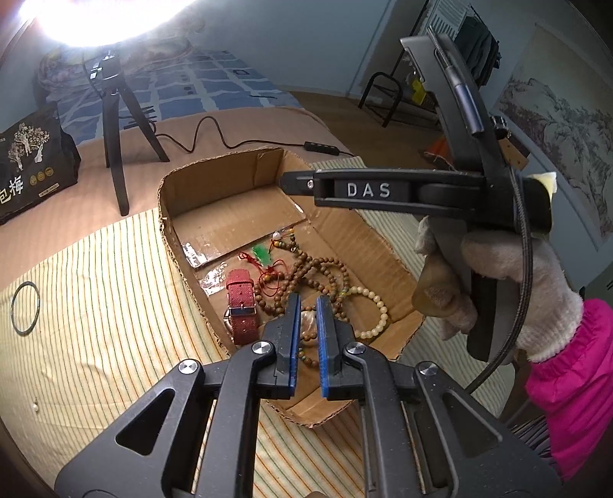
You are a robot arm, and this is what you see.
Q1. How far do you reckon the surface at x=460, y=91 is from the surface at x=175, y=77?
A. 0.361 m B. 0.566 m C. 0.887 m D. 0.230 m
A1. C. 0.887 m

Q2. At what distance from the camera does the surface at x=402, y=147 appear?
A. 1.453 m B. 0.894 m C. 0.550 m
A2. A. 1.453 m

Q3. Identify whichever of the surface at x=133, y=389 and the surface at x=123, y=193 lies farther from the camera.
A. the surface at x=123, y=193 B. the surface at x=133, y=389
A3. A. the surface at x=123, y=193

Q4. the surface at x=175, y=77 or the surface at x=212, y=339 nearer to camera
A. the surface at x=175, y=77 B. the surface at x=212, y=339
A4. B. the surface at x=212, y=339

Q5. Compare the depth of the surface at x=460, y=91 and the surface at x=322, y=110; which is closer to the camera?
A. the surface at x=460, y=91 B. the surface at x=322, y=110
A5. A. the surface at x=460, y=91

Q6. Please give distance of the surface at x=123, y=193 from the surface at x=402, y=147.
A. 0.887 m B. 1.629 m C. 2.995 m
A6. B. 1.629 m

